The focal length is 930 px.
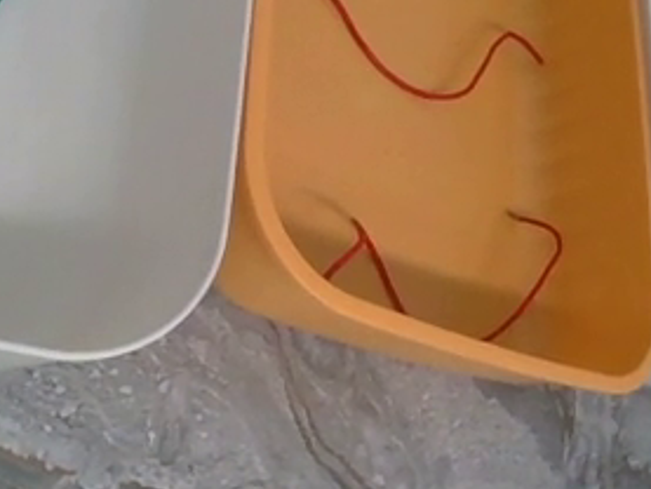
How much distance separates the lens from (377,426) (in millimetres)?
404

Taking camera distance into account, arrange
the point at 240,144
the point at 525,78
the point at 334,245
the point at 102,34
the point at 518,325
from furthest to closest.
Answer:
the point at 525,78 → the point at 518,325 → the point at 334,245 → the point at 102,34 → the point at 240,144

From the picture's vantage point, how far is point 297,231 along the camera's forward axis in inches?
15.53

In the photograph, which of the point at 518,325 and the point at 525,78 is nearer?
the point at 518,325

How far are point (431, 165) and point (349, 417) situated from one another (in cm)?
13.7

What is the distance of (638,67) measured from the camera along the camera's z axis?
1.591 feet

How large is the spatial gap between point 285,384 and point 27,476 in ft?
0.365

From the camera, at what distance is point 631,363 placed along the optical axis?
423 millimetres

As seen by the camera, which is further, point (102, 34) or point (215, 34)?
point (102, 34)

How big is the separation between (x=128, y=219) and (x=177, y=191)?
29 mm

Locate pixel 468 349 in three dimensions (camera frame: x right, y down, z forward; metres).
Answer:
(0.054, 0.039, 0.346)

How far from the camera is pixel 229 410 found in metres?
0.358

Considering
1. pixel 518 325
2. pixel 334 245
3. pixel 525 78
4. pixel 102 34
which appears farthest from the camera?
pixel 525 78

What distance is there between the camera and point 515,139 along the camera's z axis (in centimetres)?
50.9

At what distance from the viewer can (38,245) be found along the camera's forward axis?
315 millimetres

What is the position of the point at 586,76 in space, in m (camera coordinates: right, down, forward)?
(0.145, -0.094, 0.507)

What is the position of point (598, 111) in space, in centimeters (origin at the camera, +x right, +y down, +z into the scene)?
(14.8, -7.2, 49.3)

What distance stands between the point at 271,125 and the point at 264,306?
92 millimetres

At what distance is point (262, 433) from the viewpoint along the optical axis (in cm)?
36.5

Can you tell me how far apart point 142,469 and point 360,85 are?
0.208 m

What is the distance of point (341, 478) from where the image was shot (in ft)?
1.264

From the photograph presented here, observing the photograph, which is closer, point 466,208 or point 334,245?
point 334,245

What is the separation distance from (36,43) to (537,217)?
0.913 ft
